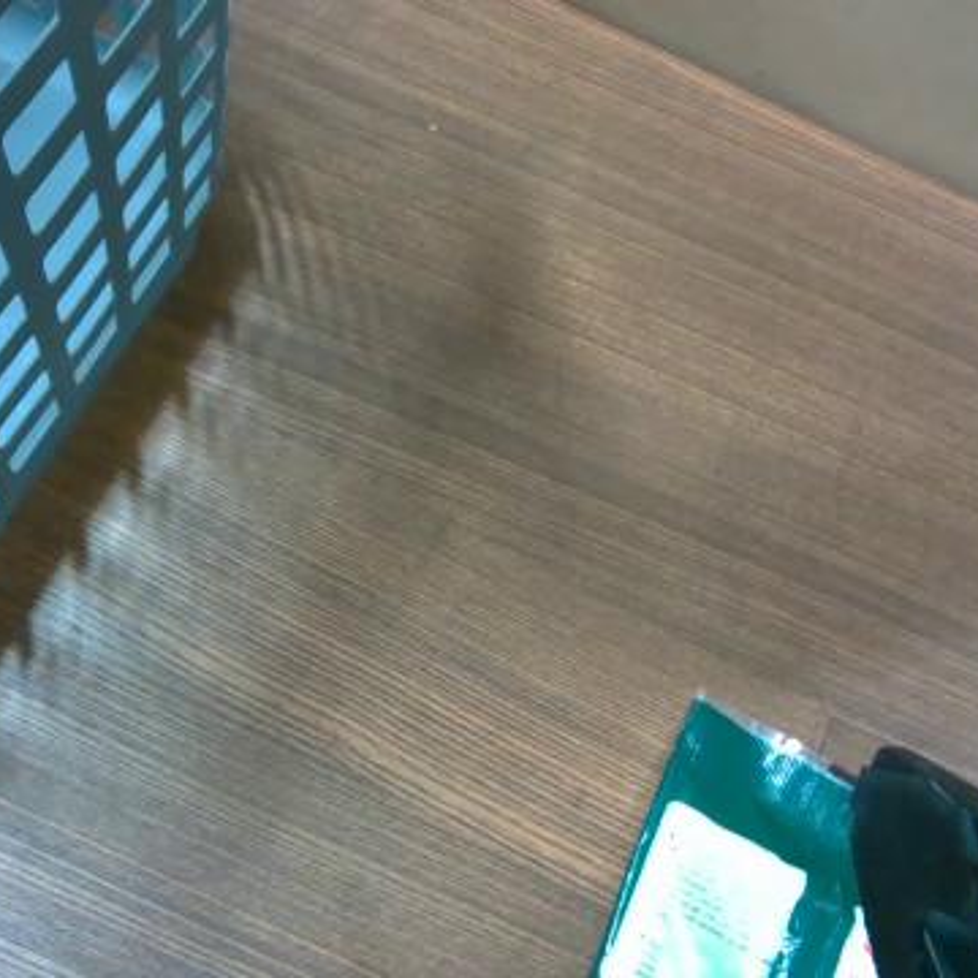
Teleop check — nudging the hand 3 inches forward, would it still be short of the green packet? Yes or no?
Answer: yes
In the camera on the hand, the green packet is how much up or down from the gripper center line (inches)? Tell me briefly.
Answer: 7.4 inches down relative to the gripper axis.
Quick one: lateral offset from the jaws to the green packet (inches)? Tell me briefly.
Answer: Just about 4.5 inches right.
